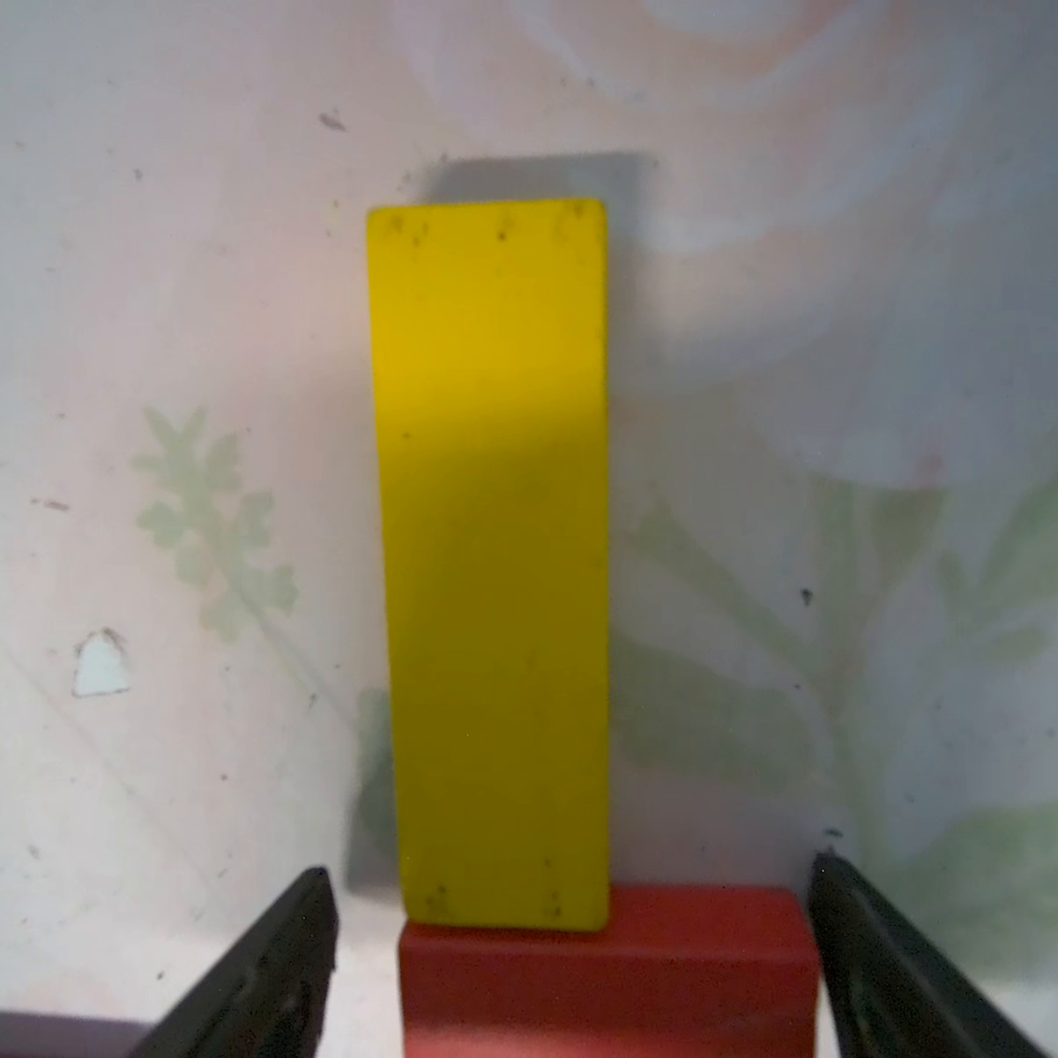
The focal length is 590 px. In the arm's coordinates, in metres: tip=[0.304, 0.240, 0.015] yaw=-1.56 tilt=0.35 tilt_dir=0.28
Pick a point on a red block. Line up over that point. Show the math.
Red block: at (693, 979)
Where the gripper would land: (555, 881)
Gap right in the image ~ 0.020 m
Gap up in the image ~ -0.004 m
Image right, in the arm's axes = (cos(yaw), sin(yaw)) = (cos(-1.56), sin(-1.56)) = (0.011, -1.000)
Image up, in the arm's axes = (-sin(yaw), cos(yaw)) = (1.000, 0.011)
Move = gap right * image right + gap up * image up = 0.020 * (0.011, -1.000) + (-0.004) * (1.000, 0.011) = (-0.004, -0.020) m
New position = tip + move = (0.304, 0.240) + (-0.004, -0.020) = (0.300, 0.220) m
Length of the move = sqrt((-0.004)**2 + (-0.020)**2) = 0.02040 m
Lined up already (within 0.02 m)? 0.02040 >= 0.02, so no
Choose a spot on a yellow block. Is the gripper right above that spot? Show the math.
Yellow block: at (488, 280)
Where the gripper would land: (555, 881)
Gap right in the image ~ -0.008 m
Gap up in the image ~ 0.083 m
Image right, in the arm's axes = (cos(yaw), sin(yaw)) = (cos(-1.56), sin(-1.56)) = (0.011, -1.000)
Image up, in the arm's axes = (-sin(yaw), cos(yaw)) = (1.000, 0.011)
Move = gap right * image right + gap up * image up = -0.008 * (0.011, -1.000) + 0.083 * (1.000, 0.011) = (0.083, 0.009) m
New position = tip + move = (0.304, 0.240) + (0.083, 0.009) = (0.387, 0.249) m
Length of the move = sqrt(0.083**2 + 0.009**2) = 0.083 m
Lined up (within 0.02 m)? 0.083 >= 0.02, so no
